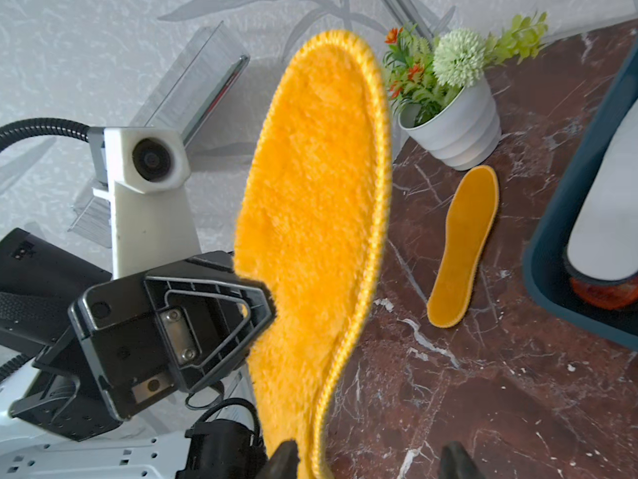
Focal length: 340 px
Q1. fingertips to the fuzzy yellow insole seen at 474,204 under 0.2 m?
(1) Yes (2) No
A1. 2

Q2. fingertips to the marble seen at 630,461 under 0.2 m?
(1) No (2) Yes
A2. 1

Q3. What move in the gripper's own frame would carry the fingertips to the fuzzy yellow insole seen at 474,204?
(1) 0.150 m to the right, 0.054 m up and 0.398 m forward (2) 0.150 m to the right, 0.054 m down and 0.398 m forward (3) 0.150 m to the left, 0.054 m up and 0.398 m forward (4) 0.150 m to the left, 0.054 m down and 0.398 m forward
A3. 2

